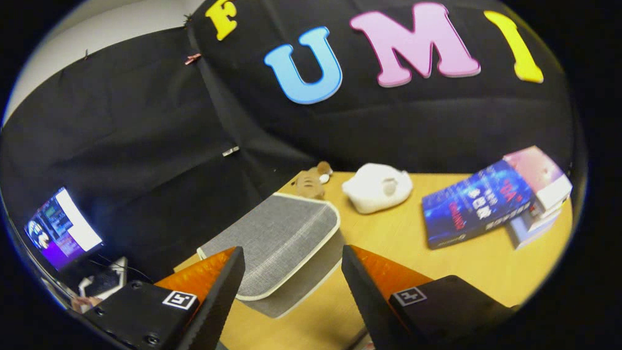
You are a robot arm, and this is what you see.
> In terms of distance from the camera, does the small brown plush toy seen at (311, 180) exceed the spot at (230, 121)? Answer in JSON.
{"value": false}
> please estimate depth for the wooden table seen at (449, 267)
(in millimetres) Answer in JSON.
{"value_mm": 287}
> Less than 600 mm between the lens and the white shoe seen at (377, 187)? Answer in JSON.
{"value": true}
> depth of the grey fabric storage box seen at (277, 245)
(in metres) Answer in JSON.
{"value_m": 0.322}
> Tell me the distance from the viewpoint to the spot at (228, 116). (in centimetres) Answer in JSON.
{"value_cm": 102.5}
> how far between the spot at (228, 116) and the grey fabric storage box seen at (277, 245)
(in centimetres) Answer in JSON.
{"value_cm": 96.4}
